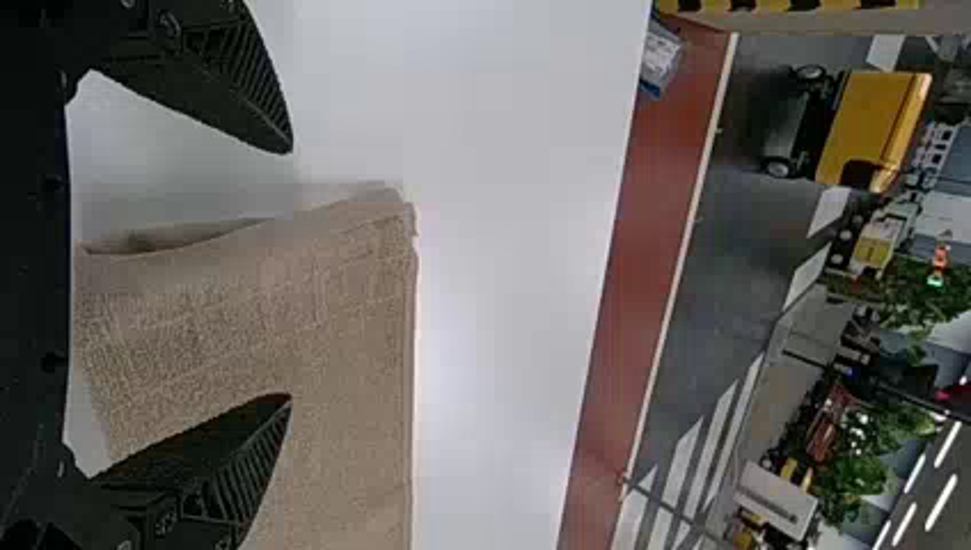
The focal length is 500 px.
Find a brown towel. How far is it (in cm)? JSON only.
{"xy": [243, 315], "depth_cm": 23.6}
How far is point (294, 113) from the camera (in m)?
0.244
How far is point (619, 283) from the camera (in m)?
2.468
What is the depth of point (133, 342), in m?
0.203
